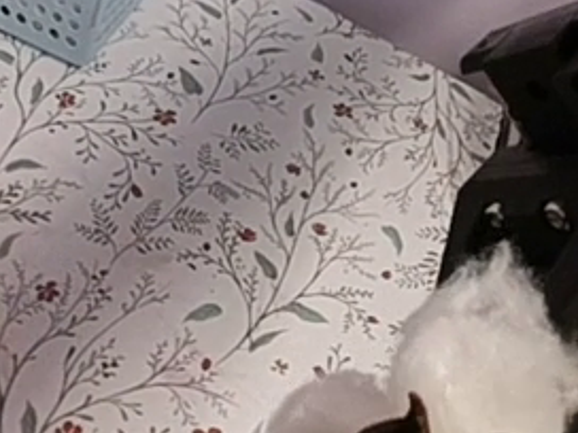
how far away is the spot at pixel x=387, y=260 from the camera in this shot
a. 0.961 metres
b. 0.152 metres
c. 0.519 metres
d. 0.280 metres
c
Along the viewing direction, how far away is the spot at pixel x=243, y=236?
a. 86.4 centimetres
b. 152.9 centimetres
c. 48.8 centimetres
c
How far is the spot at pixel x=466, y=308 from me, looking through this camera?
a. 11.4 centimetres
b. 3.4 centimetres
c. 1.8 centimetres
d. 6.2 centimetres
a
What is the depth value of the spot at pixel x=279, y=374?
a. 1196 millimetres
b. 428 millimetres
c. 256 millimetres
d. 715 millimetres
b
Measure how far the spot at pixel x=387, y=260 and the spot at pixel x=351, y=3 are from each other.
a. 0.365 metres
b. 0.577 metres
a
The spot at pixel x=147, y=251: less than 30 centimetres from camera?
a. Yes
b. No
b
